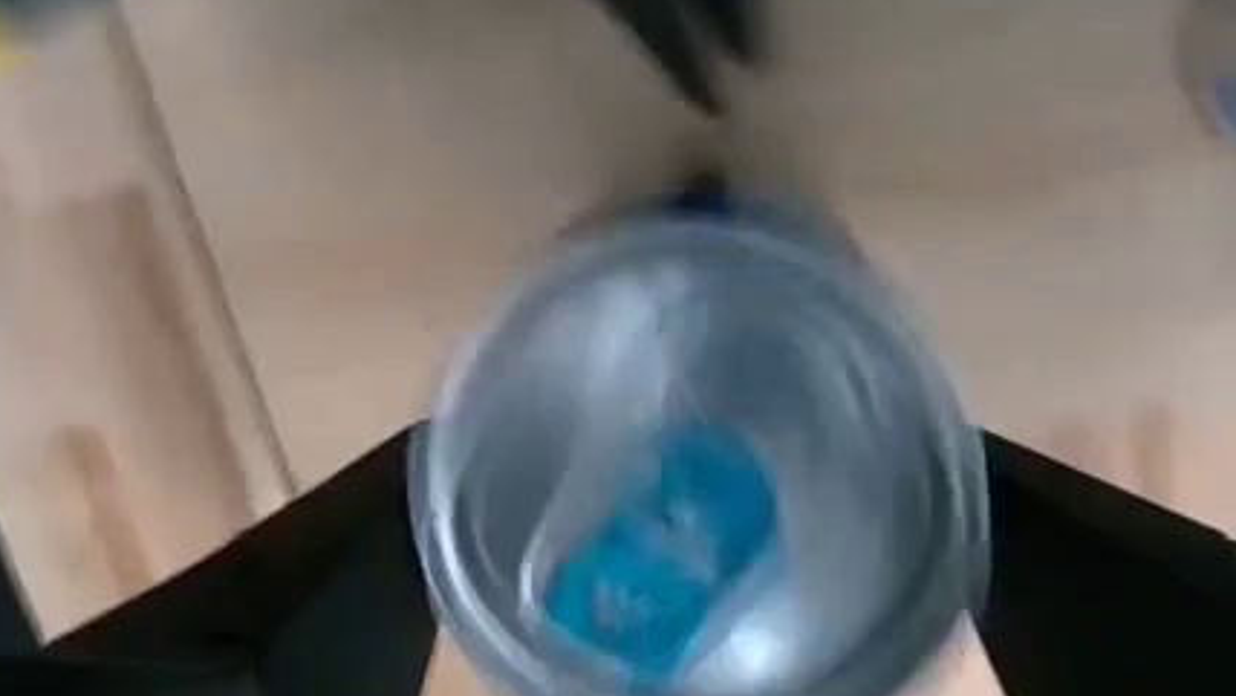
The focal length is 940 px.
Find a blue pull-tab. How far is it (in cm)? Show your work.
Pixel: (636, 587)
Edge pixels: (595, 648), (746, 447)
Apparent span = √((746 - 595)² + (648 - 447)²) = 251 px
True span ≈ 2.2 cm
Distance = focal length × true span / apparent span = 940 × 2.2 / 251 = 8.2 cm
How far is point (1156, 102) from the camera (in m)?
0.196
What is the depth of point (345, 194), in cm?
22.0
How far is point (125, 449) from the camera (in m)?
0.296
